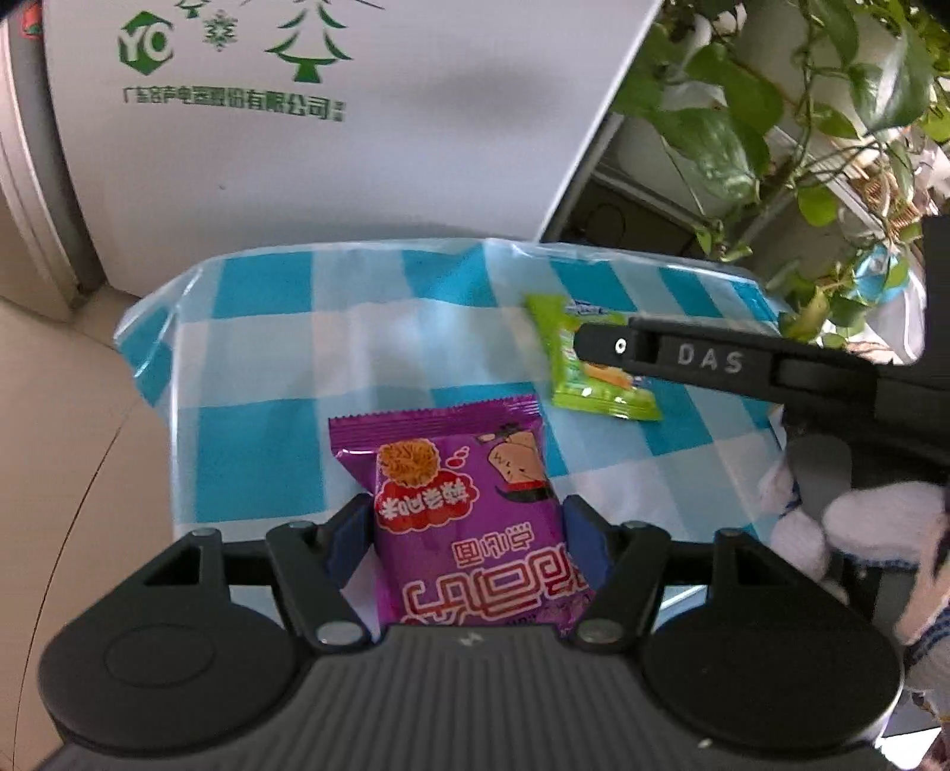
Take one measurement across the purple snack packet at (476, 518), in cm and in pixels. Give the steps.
Real span ~ 5.8 cm
Edge pixels: (375, 546), (554, 497)
Span in the image = sqrt((554 - 375)**2 + (546 - 497)**2) = 186 px
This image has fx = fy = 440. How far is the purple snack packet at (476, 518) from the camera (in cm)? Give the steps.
Depth = focal length * real span / span in the image = 440 * 5.8 / 186 = 13.7 cm
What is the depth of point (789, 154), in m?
0.213
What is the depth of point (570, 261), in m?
0.311
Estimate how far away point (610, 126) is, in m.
0.426
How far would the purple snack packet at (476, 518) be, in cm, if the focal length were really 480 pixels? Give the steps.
Depth = focal length * real span / span in the image = 480 * 5.8 / 186 = 15.0 cm
